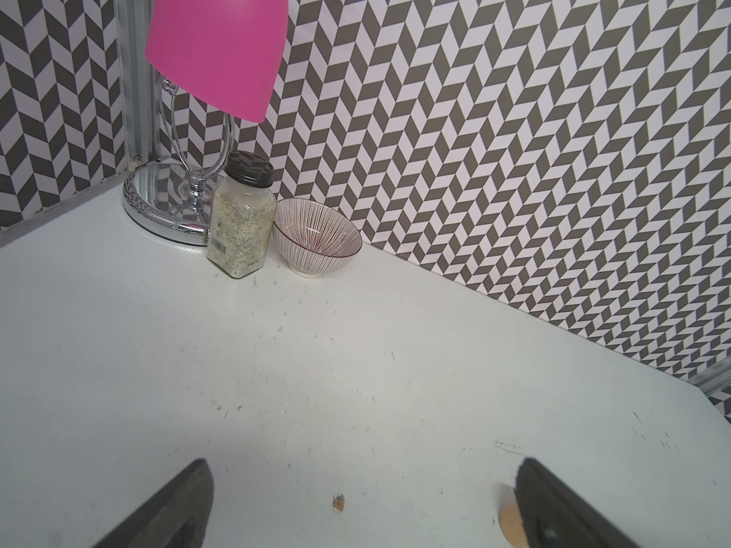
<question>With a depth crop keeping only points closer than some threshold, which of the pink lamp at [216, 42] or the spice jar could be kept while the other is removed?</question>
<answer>The pink lamp</answer>
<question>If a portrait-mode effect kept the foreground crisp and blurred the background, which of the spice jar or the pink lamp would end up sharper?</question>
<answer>The pink lamp</answer>
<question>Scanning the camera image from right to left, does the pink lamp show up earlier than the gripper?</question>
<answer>No</answer>
